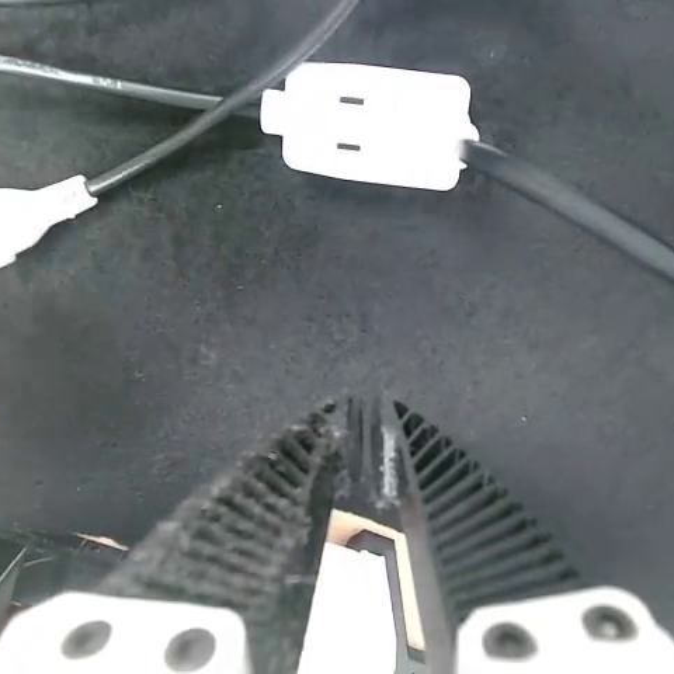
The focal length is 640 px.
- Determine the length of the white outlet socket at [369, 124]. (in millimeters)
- Maybe 61 millimeters.
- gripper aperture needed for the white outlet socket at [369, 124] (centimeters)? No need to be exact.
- 3 centimeters or so.
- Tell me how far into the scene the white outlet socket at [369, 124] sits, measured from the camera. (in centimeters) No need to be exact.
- 17 centimeters, roughly.
